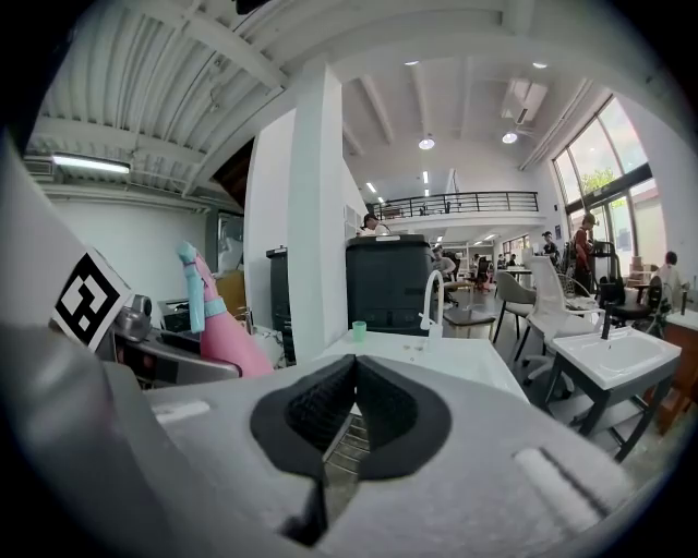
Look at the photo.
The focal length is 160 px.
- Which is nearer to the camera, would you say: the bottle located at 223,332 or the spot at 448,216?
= bottle located at 223,332
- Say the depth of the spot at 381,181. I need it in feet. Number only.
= 19.8
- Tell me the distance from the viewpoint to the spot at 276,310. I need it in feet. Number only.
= 4.3
